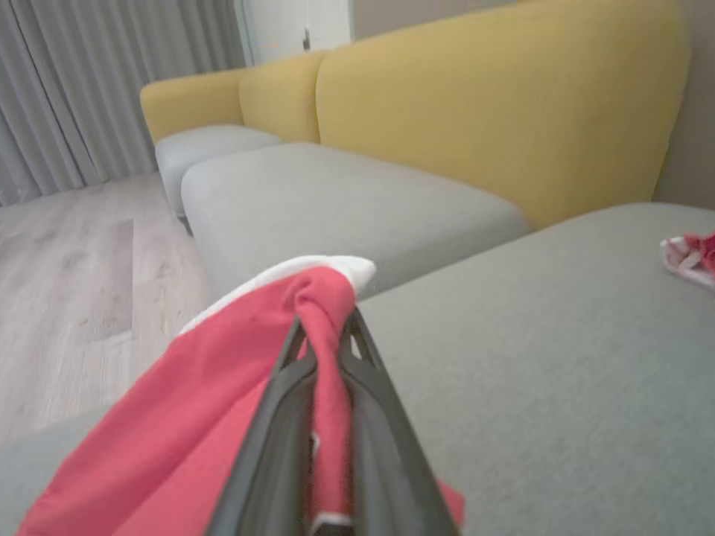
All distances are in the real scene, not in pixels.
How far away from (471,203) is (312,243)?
0.311m

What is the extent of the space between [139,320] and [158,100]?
183.5 cm

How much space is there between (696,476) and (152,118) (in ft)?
9.189

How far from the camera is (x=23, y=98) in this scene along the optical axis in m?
2.419

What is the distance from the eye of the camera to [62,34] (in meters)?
2.420

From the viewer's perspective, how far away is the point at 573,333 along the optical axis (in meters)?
0.309

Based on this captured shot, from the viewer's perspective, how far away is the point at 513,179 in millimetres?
762

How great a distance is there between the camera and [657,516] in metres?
0.184

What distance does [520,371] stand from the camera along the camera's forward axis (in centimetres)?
27.6

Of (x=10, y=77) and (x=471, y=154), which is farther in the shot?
(x=10, y=77)

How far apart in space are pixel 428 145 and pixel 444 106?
0.333 feet

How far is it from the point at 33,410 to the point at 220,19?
3210mm

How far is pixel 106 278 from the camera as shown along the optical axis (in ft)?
4.258

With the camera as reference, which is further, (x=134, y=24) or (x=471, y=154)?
(x=134, y=24)

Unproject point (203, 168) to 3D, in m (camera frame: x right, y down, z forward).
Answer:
(-0.508, -0.330, 1.175)

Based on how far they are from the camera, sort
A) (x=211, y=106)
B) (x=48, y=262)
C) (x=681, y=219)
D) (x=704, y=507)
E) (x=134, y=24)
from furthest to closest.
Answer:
1. (x=134, y=24)
2. (x=211, y=106)
3. (x=48, y=262)
4. (x=681, y=219)
5. (x=704, y=507)

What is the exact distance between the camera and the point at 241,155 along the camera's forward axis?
122.4cm

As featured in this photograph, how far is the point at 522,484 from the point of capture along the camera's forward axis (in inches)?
7.99

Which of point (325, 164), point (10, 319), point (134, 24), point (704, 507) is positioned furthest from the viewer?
point (134, 24)

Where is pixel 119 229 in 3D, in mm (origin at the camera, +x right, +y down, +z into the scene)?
(-1221, -200, 1767)

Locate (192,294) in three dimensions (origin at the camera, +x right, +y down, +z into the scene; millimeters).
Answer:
(-540, 86, 1146)

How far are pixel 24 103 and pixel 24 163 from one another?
17.59 inches

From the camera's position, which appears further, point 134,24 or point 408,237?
point 134,24
